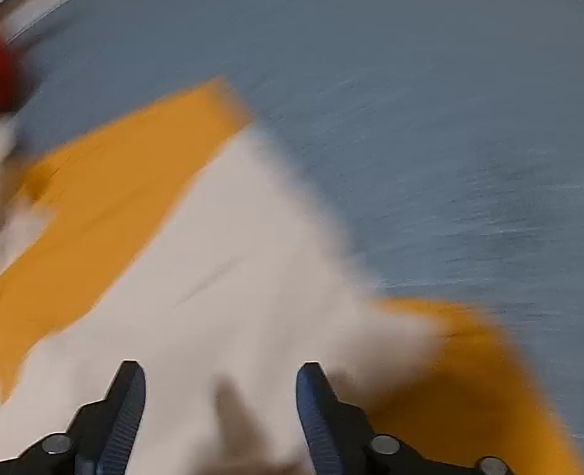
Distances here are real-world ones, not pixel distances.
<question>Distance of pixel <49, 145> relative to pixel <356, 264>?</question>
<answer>about 35.2 centimeters</answer>
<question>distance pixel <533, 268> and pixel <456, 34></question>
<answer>about 24.1 centimeters</answer>
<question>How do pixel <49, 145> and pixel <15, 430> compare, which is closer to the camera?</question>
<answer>pixel <15, 430></answer>
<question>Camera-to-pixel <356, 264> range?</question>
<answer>about 21.6 centimeters</answer>
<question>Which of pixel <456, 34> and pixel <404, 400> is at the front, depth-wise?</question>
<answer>pixel <404, 400></answer>
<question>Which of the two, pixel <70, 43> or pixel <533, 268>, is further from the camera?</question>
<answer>pixel <70, 43></answer>
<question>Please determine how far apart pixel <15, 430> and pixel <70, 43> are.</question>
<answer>about 60.4 centimeters</answer>
